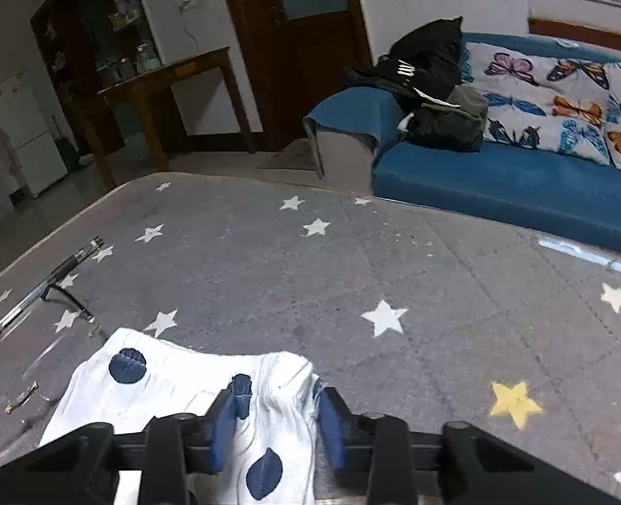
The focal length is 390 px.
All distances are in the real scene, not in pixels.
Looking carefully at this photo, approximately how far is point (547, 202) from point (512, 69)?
72.4 cm

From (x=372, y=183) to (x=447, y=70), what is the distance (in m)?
0.646

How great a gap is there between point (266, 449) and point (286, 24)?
2.657 m

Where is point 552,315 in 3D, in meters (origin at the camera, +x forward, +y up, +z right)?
(0.184, -0.030, 0.135)

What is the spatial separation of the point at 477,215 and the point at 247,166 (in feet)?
6.125

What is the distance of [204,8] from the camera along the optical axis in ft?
7.314

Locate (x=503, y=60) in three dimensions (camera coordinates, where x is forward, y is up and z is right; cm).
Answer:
(128.9, 78.9, 77.9)

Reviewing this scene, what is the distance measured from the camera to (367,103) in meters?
1.167

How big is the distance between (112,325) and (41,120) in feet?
15.616

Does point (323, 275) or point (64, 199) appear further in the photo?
point (64, 199)

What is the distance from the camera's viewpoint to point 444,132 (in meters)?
1.165

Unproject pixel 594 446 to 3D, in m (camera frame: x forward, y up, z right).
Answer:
(0.119, -0.076, 0.126)

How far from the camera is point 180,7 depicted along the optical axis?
7.593ft

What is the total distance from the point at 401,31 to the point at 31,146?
4.057m

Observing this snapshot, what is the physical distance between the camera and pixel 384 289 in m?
0.227

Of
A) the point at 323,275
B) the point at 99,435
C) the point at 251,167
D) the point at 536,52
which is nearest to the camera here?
the point at 99,435

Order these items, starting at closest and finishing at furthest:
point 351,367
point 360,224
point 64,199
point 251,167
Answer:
1. point 351,367
2. point 360,224
3. point 251,167
4. point 64,199

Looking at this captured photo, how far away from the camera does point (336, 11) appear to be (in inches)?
76.81

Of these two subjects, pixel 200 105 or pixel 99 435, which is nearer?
pixel 99 435

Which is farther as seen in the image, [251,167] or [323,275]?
[251,167]

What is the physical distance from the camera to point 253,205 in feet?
1.160

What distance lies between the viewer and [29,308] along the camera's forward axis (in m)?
0.289

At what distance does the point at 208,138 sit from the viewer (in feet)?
9.853
